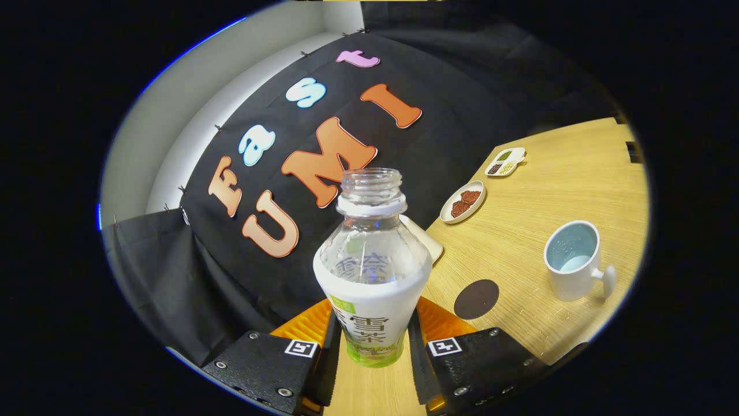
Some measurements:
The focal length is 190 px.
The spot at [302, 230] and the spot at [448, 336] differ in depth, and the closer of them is the spot at [448, 336].
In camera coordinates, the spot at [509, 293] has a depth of 24.6cm.
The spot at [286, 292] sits 83.1cm from the camera.
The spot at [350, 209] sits 8.2cm from the camera.
